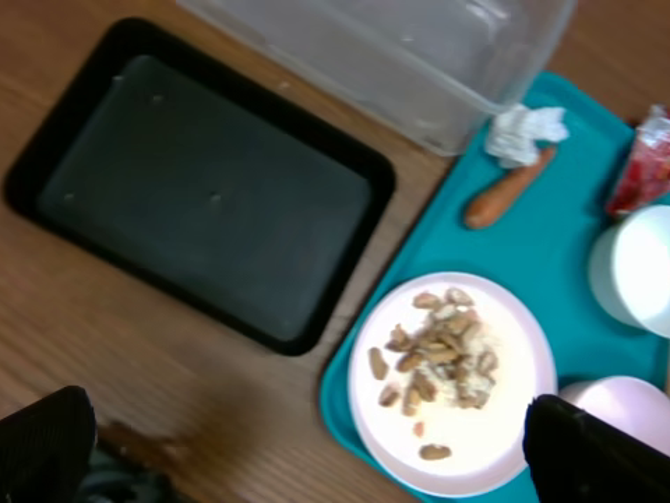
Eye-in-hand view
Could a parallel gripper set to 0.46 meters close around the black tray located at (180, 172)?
Yep
